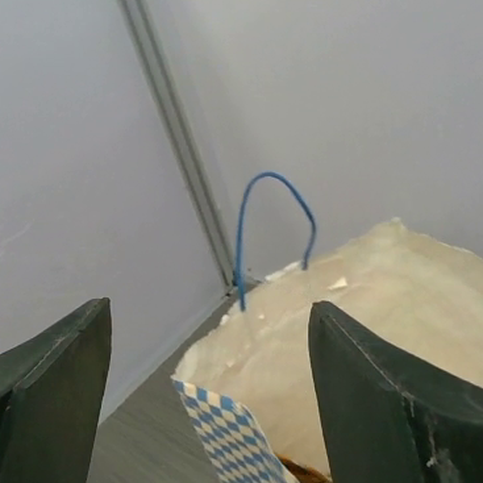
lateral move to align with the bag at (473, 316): right by 23.8 centimetres
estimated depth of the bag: 47.1 centimetres
